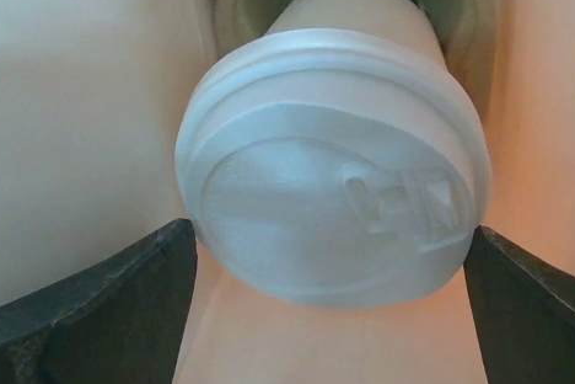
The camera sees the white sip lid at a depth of 12.3 cm.
